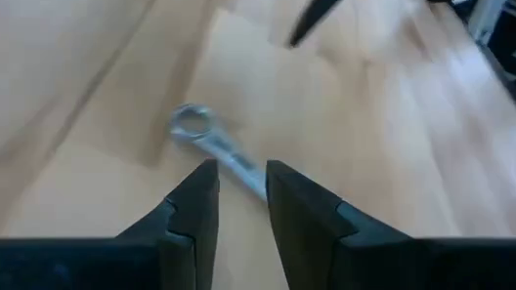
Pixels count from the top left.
The horizontal offset in the image from the tool tip to the silver wrench at (195, 127) is 2 centimetres left.
Looking down the gripper's axis, the fingertips are behind the silver wrench at (195, 127) by 6 centimetres.
